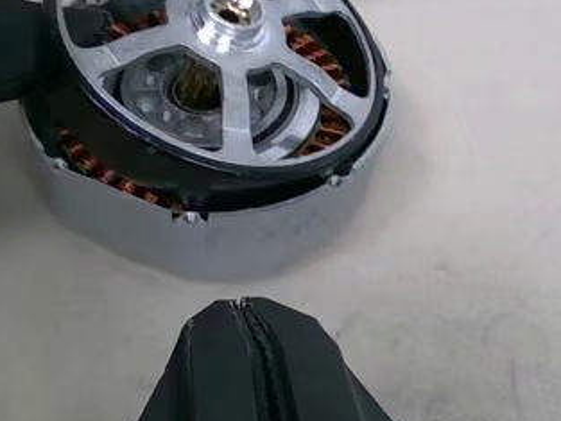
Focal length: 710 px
(1) distance from the wheel @ (208, 54) to the copper-wound housing @ (190, 199)?
Solution: around 33 mm
(2) Range to the wheel @ (208, 54)?
Solution: around 158 mm
(3) depth check: the point at (52, 212) vs the point at (33, 386), which is farther
Solution: the point at (52, 212)
(4) Say how far the point at (405, 325) is from the point at (339, 9).
Solution: around 80 mm
(5) What distance is there between the point at (33, 386) and the point at (194, 2)?
Solution: around 93 mm
(6) Depth estimate for the copper-wound housing @ (190, 199), please.
Solution: around 153 mm
(7) Checking: how far is the point at (339, 9) from my camera right now?
Solution: around 186 mm
